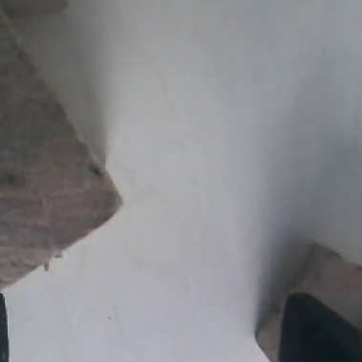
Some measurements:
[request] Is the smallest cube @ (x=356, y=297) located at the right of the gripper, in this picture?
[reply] Yep.
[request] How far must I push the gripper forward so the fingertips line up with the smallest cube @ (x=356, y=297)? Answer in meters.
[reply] It's 0.007 m.
